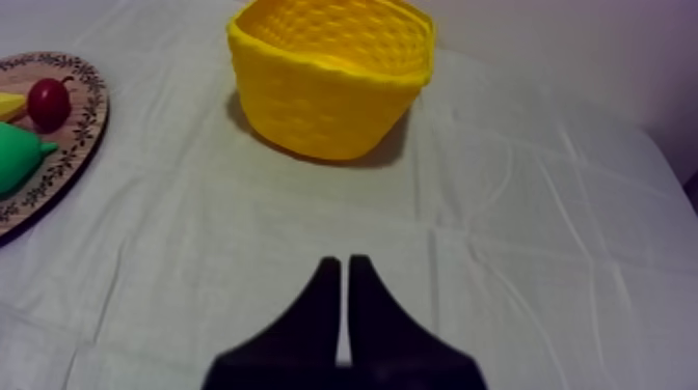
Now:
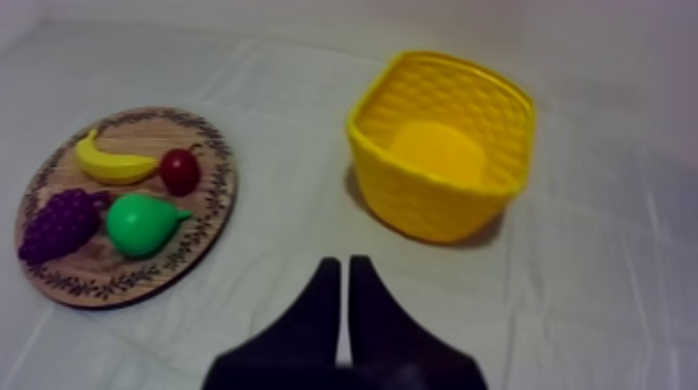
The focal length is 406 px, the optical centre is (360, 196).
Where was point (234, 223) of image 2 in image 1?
[103, 154]
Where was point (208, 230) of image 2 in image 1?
[73, 161]
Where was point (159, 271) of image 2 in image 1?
[17, 209]
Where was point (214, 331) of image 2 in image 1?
[76, 272]
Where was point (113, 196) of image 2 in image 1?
out of view
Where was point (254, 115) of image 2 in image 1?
[133, 55]
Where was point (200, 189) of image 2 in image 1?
[70, 123]
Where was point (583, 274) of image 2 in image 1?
[503, 195]
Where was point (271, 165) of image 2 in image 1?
[147, 97]
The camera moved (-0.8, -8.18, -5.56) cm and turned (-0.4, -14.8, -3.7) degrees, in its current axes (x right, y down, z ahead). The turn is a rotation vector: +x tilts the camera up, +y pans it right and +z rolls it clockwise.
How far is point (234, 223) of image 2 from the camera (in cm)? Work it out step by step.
Same point in image 1: (103, 154)
Lens distortion: too large to triangulate
Depth ~ 41.6 cm
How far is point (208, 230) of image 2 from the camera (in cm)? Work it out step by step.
Same point in image 1: (73, 161)
Lens distortion: too large to triangulate
Depth ~ 39.4 cm
